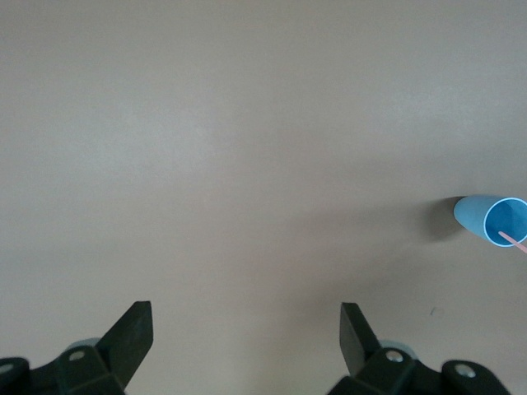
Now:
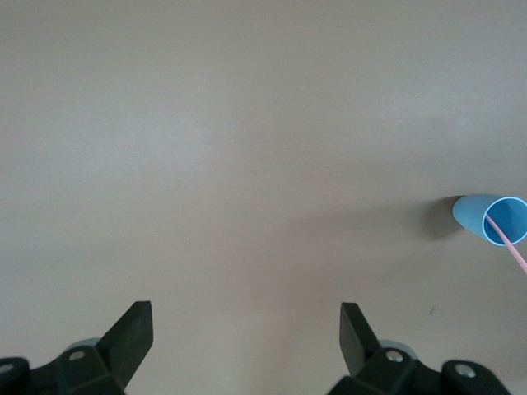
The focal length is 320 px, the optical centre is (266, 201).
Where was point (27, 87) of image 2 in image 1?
[27, 86]
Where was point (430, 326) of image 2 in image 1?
[430, 326]
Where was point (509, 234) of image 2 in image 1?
[511, 235]
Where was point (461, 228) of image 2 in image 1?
[462, 229]
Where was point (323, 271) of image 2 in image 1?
[324, 272]
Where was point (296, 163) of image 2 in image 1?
[298, 163]
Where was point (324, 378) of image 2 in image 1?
[325, 379]
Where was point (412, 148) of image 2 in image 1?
[414, 148]
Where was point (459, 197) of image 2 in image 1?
[461, 198]
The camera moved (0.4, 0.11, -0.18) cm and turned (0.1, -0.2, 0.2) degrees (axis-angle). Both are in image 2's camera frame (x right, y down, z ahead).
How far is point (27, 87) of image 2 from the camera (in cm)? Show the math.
Match in image 1: (27, 86)
Lens distortion: small
With the camera's turn undone = (27, 86) rotated by (-0.1, 0.2, -0.2) degrees = (28, 88)
Shift in x = 28 - 27 = 1 px, too small to triangulate
Depth ≈ 56.3 cm
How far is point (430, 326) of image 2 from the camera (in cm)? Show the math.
Match in image 1: (430, 326)
Lens distortion: small
With the camera's turn undone = (430, 326) rotated by (-0.1, 0.2, -0.2) degrees = (432, 326)
Shift in x = 432 - 430 = 2 px, too small to triangulate
Depth ≈ 62.6 cm
